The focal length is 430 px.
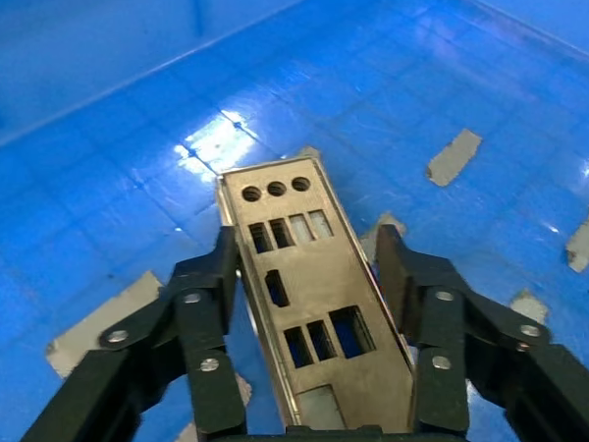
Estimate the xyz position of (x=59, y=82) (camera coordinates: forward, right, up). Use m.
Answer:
(0.193, -0.109, 0.064)

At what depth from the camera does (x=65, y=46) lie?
185 millimetres

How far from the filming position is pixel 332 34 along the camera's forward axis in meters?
0.263

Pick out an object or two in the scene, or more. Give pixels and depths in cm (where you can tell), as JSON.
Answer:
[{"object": "tray floor", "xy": [57, 134], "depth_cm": 20.0}, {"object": "plate", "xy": [304, 282]}]

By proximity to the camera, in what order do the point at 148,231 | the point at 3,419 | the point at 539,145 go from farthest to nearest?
the point at 539,145, the point at 148,231, the point at 3,419

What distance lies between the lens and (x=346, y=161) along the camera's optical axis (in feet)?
0.681

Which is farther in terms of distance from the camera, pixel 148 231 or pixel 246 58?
pixel 246 58

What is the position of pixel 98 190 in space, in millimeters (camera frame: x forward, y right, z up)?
(184, -86, 14)

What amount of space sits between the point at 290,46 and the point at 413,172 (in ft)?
0.356

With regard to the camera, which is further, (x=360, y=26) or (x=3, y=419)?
(x=360, y=26)

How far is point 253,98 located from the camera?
22.5 centimetres

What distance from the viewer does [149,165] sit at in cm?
19.4

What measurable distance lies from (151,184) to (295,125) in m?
0.078

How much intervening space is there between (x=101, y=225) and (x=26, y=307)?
4.1 centimetres

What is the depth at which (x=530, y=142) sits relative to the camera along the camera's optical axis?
0.228 meters

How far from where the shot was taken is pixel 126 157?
195 mm

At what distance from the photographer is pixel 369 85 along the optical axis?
0.241 meters

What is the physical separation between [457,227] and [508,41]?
16.3cm
